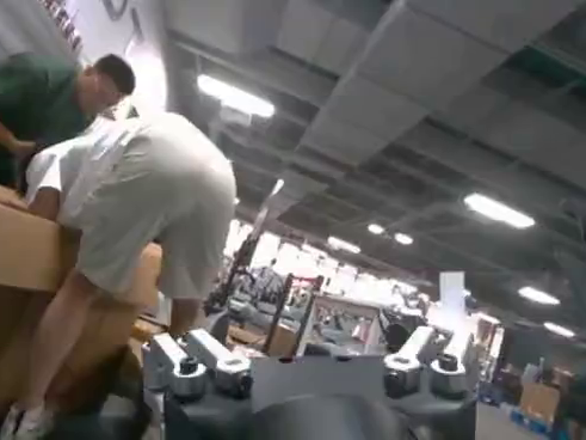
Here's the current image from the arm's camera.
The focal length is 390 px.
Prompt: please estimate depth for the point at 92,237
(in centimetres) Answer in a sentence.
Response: The point at 92,237 appears at a camera distance of 103.5 cm.

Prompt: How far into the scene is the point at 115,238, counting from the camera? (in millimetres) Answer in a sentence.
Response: The range from the camera to the point at 115,238 is 1049 mm.

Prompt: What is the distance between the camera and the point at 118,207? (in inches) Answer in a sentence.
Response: Relative to the camera, the point at 118,207 sits at a depth of 40.7 in.

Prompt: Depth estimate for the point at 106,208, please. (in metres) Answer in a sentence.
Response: From the lens, the point at 106,208 is about 1.025 m away.

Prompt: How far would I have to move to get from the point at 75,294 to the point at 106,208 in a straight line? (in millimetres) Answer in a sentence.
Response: The actual distance between the point at 75,294 and the point at 106,208 is close to 257 mm.

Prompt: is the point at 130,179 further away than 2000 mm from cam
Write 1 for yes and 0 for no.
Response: 0

